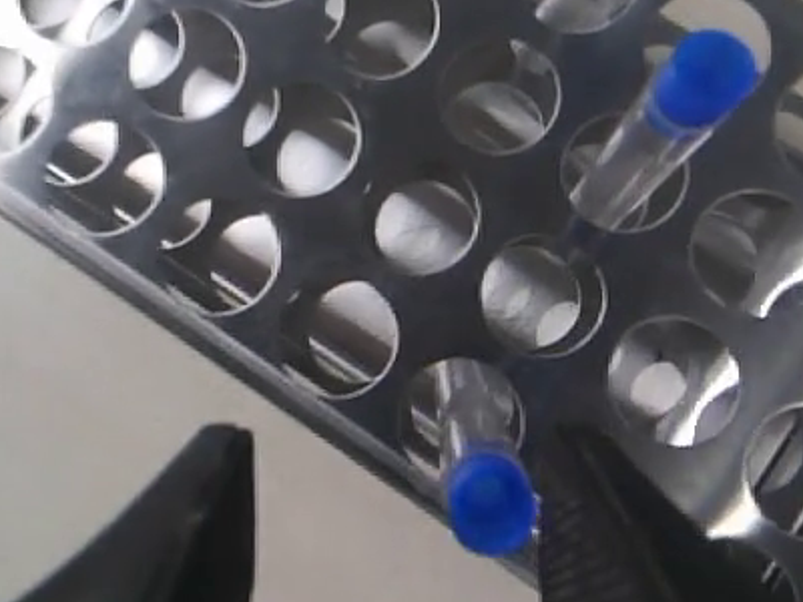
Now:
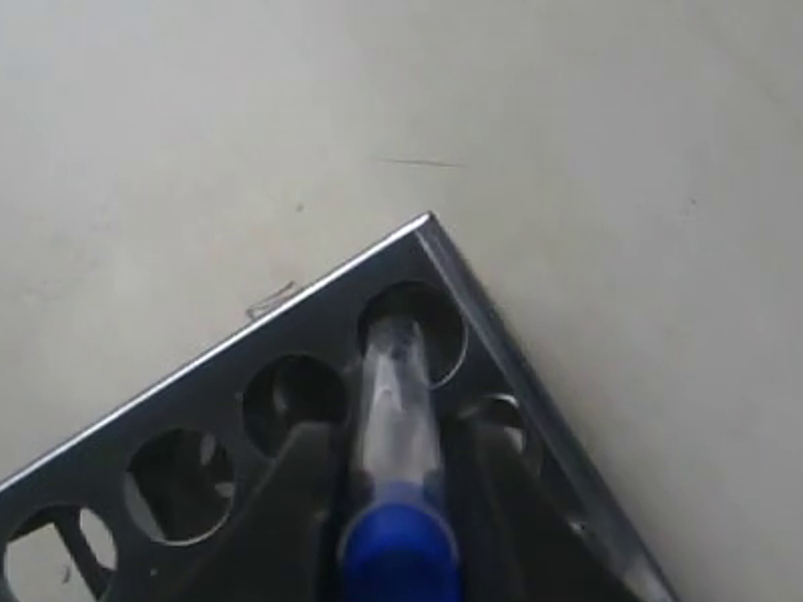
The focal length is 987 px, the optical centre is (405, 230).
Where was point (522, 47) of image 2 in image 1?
out of view
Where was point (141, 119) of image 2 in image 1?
out of view
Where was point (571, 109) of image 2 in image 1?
out of view
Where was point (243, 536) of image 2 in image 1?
on the gripper
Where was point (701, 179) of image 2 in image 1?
out of view
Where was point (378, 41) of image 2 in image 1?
out of view
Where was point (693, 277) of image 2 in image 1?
out of view
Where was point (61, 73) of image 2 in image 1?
out of view
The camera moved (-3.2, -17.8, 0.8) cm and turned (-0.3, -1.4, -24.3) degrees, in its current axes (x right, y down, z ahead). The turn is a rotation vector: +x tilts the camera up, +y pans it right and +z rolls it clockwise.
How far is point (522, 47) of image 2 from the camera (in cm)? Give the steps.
Same point in image 1: out of view, so can't triangulate
Estimated depth ≈ 28.1 cm
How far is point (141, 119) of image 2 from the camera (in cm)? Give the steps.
Same point in image 1: out of view, so can't triangulate
Estimated depth ≈ 28.4 cm
